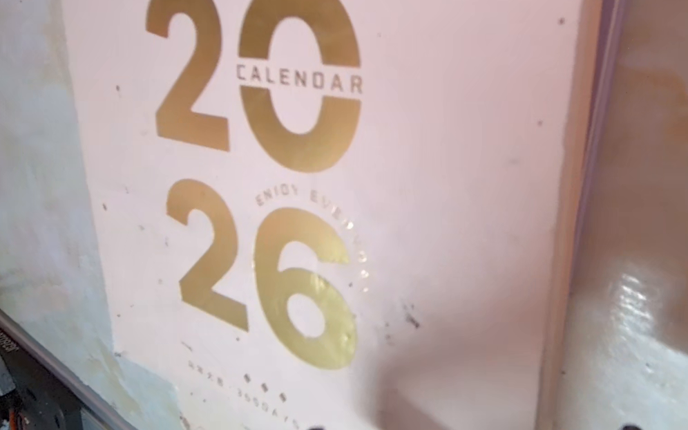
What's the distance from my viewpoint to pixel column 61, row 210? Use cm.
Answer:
31.2 cm
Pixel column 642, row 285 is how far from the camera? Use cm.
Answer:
10.2 cm
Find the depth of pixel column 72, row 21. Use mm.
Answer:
148 mm
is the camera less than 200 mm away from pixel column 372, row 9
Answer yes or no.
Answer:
yes
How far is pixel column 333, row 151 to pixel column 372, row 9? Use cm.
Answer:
2.8 cm
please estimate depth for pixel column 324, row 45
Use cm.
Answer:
9.3 cm
